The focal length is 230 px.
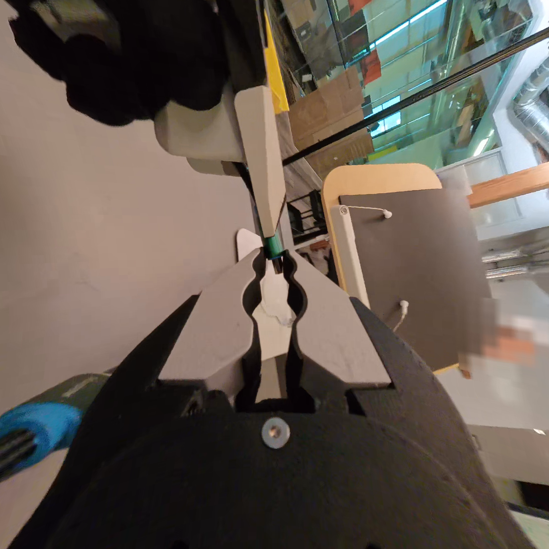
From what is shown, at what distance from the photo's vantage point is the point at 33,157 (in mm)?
181

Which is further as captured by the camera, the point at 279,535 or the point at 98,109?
the point at 98,109

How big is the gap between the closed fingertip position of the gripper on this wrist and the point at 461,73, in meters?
1.931

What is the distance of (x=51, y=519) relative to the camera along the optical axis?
0.135 ft

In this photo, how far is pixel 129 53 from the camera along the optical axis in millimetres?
93

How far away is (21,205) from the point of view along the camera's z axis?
169mm

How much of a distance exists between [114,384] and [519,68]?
13.710 feet

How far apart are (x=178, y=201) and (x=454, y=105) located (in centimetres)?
556.2

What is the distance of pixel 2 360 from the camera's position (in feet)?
0.479

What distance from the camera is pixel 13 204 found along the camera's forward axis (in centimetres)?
16.6

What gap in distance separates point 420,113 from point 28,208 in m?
5.756

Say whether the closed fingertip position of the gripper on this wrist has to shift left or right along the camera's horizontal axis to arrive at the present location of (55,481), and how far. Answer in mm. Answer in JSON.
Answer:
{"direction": "left", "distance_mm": 44}

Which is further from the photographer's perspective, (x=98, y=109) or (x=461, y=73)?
(x=461, y=73)

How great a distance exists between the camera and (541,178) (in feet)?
6.273

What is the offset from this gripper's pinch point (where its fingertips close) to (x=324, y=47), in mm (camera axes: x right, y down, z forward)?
(795, -3625, 3543)

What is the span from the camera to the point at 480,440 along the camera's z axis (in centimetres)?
460.3

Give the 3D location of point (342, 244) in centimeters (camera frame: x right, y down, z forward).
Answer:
(9.5, -4.2, 32.4)

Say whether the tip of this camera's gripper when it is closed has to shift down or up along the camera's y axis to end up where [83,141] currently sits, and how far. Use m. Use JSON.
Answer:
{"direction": "up", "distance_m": 0.110}

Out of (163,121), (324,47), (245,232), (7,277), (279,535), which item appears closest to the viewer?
(279,535)

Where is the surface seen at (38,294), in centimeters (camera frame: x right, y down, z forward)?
(-17.1, 1.4, 16.7)

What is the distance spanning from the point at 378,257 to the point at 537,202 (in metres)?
4.102

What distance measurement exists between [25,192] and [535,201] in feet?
14.624

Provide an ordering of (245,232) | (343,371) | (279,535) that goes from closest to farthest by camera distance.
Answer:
1. (279,535)
2. (343,371)
3. (245,232)

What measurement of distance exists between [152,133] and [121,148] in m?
0.057

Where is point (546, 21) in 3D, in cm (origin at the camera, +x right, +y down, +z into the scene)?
(242.6, -226.1, 205.4)

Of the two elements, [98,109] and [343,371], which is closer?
[343,371]

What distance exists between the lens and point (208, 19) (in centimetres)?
8.8
